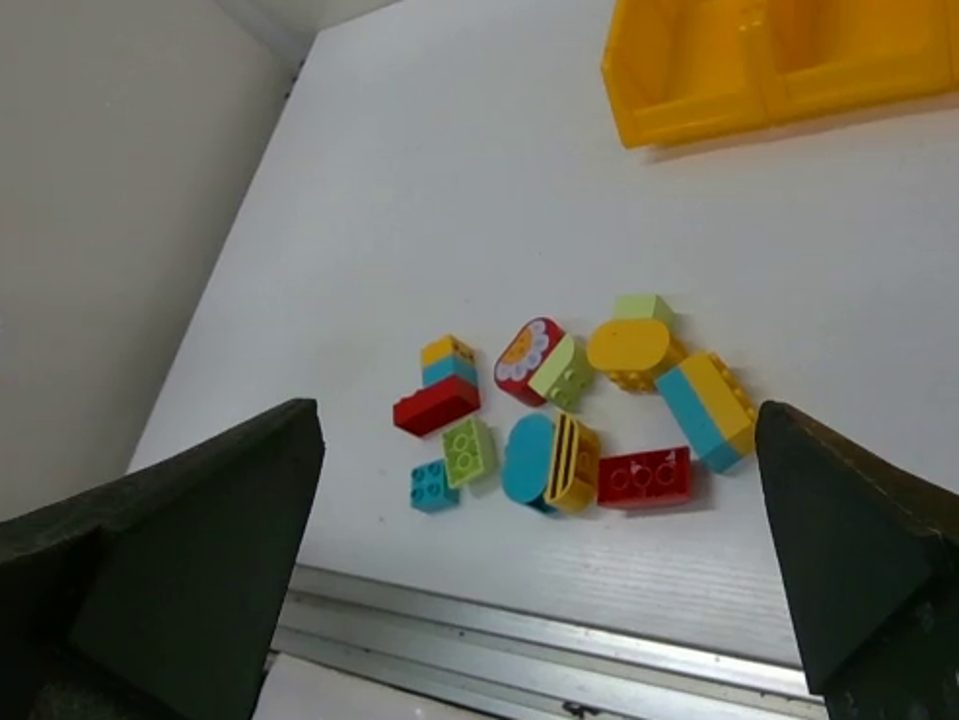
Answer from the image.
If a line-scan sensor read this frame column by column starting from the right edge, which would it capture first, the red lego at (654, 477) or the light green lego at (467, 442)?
the red lego
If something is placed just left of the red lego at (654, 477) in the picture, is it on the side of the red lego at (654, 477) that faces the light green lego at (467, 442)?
yes
